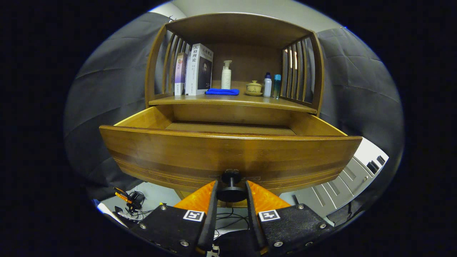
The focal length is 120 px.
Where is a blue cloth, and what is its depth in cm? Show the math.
Location: (221, 92)
Edges: (206, 91), (239, 92)
Span in the image = sqrt((239 - 206)^2 + (92 - 91)^2) = 33 px
Actual span ≈ 13.6 cm
Distance = focal length * actual span / span in the image = 120 * 13.6 / 33 = 49.5 cm
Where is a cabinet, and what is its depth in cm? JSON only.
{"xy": [231, 102], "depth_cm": 29.3}
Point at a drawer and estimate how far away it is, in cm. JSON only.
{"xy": [228, 156], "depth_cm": 13.0}
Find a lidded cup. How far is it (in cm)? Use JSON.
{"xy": [254, 87], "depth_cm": 47.5}
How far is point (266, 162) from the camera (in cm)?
13.2
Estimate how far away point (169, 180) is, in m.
0.15
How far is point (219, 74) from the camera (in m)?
0.56
